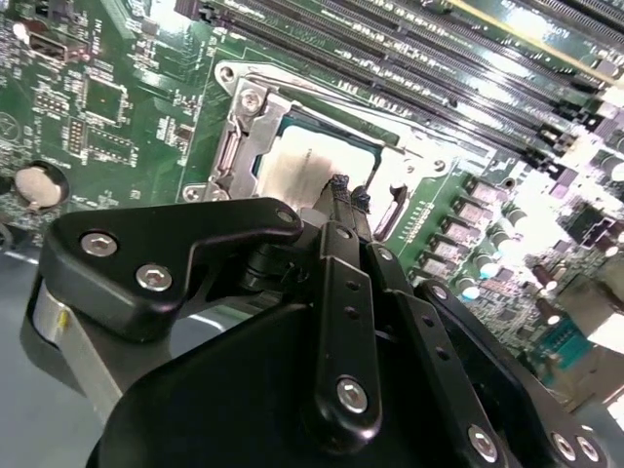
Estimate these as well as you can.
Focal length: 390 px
am i right that the cpu at pixel (293, 171) is further from camera than the surface at (331, 221)
Reply YES or NO.
YES

Need to know the nearer one: the surface at (380, 442) or the surface at (509, 64).
surface at (380, 442)

Now find how far the surface at (454, 381) is from the cpu at pixel (293, 171). (Unit: cm)
11

Measure how far the surface at (457, 420) and the surface at (337, 219) are from each other. (Unit: cm)
8

Estimate depth: the surface at (457, 420). (Unit: cm)
7

I want to know how far the surface at (380, 442) is from the surface at (331, 221). (Unit: cm)
7

closest to cam between the surface at (454, 381) and the surface at (623, 112)?
surface at (454, 381)

How far away does the surface at (337, 219) sit from the point where this was shot? (Unit: cm)
14

